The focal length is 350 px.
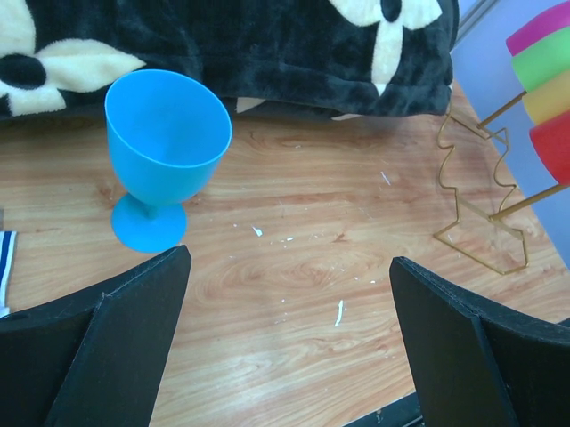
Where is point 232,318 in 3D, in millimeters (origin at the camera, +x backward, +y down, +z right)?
(-359, 106, -60)

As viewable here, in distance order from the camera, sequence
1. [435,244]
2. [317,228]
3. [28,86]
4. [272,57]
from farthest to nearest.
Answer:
1. [435,244]
2. [317,228]
3. [272,57]
4. [28,86]

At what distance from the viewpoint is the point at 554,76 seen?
1.537ft

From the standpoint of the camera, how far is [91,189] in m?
0.36

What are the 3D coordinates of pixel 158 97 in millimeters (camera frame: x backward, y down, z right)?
(-265, -92, -101)

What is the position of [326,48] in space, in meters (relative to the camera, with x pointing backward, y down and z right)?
(-0.369, -0.179, 0.038)

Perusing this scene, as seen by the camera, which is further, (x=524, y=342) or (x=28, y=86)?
(x=28, y=86)

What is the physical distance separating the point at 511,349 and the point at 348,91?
1.235 ft

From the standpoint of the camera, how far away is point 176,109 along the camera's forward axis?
277mm

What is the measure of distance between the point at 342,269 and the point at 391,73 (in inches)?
9.69

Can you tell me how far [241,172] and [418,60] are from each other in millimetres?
254

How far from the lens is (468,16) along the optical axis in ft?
2.81

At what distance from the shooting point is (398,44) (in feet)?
1.29

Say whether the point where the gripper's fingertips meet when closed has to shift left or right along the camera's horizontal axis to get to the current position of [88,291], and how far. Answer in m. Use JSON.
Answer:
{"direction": "left", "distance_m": 0.055}

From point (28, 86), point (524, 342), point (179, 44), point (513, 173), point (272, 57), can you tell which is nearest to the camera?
point (524, 342)

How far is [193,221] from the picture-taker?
38.9cm

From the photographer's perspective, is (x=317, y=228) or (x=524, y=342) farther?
(x=317, y=228)

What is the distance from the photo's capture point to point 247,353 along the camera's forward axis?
0.35m

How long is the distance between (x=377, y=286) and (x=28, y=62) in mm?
421

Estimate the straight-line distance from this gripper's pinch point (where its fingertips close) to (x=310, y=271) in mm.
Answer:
279

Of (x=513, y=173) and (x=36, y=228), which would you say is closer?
(x=36, y=228)

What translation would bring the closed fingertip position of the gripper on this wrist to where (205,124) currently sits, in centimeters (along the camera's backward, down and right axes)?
(-12.6, -9.2, -6.7)

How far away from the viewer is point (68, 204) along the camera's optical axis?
13.43 inches

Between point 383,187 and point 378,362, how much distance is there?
26.5 centimetres

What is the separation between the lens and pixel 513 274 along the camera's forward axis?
592 mm

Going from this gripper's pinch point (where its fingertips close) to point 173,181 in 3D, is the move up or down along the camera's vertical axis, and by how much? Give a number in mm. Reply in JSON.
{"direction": "up", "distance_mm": 43}

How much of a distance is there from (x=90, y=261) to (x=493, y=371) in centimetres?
34.4
